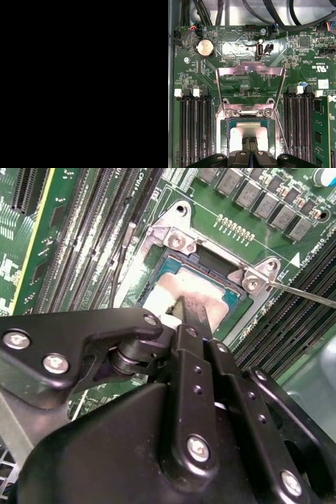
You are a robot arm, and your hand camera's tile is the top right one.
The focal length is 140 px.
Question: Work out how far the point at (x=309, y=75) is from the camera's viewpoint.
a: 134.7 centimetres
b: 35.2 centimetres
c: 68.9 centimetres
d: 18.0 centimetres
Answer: d

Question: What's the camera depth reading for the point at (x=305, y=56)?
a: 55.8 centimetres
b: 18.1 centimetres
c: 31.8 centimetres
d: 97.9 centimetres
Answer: b

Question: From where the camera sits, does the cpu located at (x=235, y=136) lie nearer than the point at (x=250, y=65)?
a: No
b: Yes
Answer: a

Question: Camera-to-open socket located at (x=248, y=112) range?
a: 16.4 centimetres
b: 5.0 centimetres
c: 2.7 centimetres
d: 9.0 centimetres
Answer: a

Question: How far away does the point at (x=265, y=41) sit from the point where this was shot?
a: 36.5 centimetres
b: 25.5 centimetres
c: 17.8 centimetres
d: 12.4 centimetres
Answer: c

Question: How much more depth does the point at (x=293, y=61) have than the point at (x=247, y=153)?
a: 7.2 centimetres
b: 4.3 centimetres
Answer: a

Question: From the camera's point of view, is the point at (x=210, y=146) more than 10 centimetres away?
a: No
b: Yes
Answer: b

